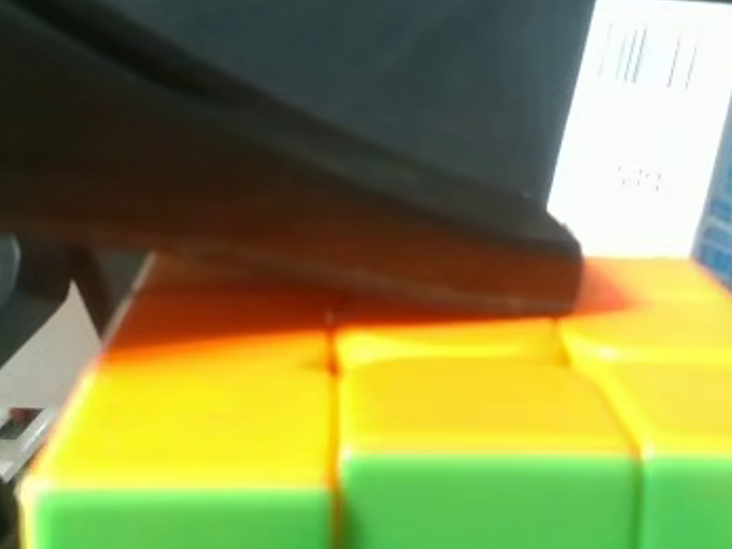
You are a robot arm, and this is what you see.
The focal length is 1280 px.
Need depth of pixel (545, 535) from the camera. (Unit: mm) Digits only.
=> 78
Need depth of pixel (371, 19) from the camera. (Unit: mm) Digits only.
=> 435
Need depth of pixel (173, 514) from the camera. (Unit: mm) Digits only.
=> 75
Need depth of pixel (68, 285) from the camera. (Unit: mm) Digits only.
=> 496
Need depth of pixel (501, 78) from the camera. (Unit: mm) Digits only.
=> 401
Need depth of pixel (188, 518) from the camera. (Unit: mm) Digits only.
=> 75
